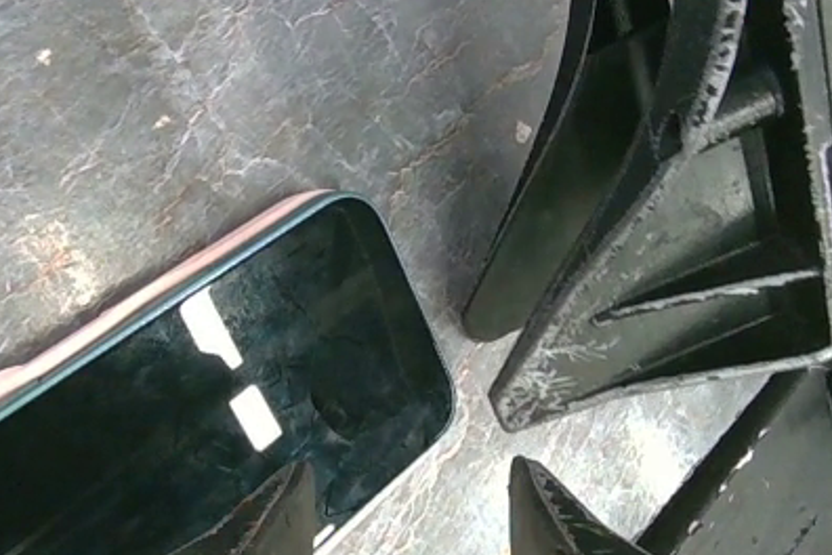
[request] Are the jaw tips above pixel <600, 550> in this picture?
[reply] Yes.
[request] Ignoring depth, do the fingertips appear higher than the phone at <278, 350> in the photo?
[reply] No.
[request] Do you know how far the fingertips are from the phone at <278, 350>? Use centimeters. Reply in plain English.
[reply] 5.4 cm.
